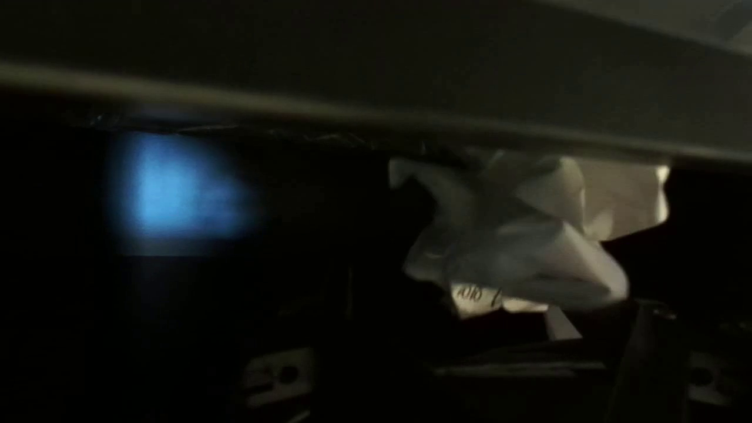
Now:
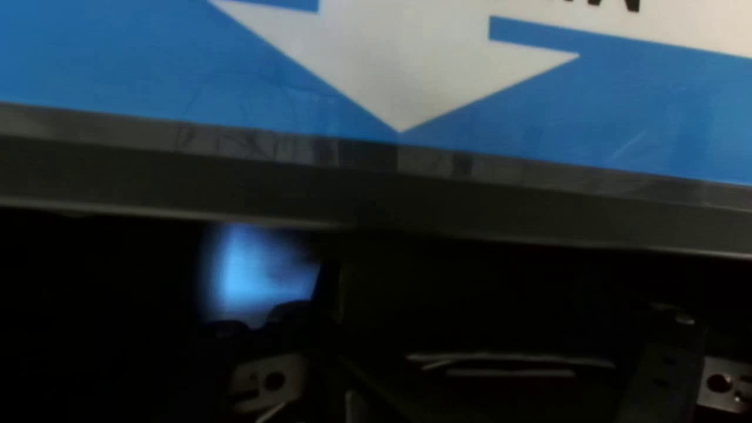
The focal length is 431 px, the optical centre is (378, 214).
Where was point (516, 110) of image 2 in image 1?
out of view
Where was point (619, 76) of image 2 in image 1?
out of view
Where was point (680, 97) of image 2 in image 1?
out of view
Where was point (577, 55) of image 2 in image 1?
out of view
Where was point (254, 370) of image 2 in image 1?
on the gripper
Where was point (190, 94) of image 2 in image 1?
out of view
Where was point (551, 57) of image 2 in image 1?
out of view
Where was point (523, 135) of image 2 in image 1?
out of view
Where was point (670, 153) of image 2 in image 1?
out of view
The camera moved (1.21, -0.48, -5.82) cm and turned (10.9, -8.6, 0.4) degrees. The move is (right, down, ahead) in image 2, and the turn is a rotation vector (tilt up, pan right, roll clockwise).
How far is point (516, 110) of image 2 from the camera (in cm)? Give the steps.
Same point in image 1: out of view, so can't triangulate
Estimated depth ≈ 11.6 cm
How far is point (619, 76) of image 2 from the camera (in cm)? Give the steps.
Same point in image 1: out of view, so can't triangulate
Estimated depth ≈ 12.2 cm
